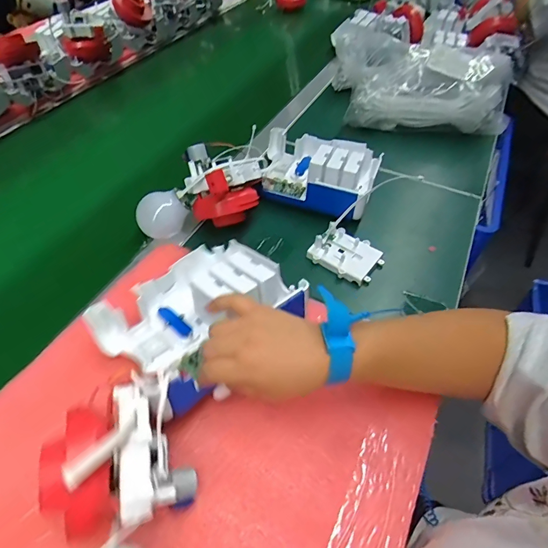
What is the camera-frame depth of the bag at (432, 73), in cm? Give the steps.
Edges: (335, 73), (504, 107)
True span parallel to the image plane ≈ 32.5 cm
Span in the image = √((504 − 335)² + (107 − 73)²) = 172 px
Focal length ≈ 390 px
Distance from the camera = focal length × true span / span in the image = 390 × 32.5 / 172 = 73.7 cm
